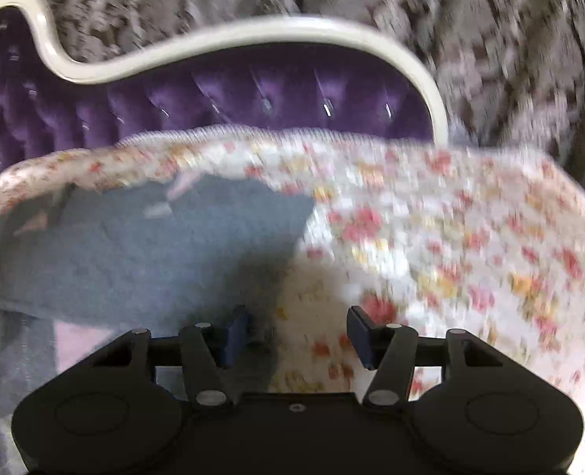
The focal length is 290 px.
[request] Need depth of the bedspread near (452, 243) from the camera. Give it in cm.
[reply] approx. 22.1 cm
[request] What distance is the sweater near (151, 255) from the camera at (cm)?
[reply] approx. 19.7 cm
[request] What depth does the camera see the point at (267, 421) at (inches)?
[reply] approx. 2.0 in
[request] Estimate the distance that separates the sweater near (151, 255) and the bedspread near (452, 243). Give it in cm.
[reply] approx. 24.0 cm
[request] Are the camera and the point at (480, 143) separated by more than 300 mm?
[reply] yes
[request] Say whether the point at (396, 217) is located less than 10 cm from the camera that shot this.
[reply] no
